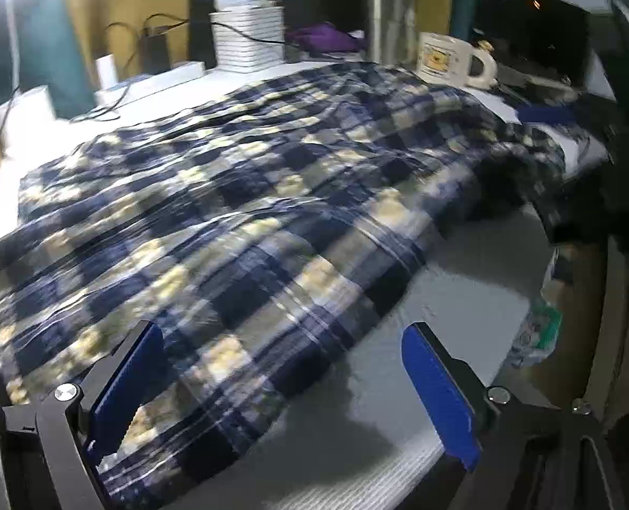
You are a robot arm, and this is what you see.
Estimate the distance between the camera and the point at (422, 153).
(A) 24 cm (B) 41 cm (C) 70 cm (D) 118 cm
(A) 24 cm
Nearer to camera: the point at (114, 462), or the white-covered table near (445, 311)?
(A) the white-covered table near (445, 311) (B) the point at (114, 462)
(B) the point at (114, 462)
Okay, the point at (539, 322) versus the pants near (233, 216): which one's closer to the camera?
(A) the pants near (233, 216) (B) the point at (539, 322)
(A) the pants near (233, 216)
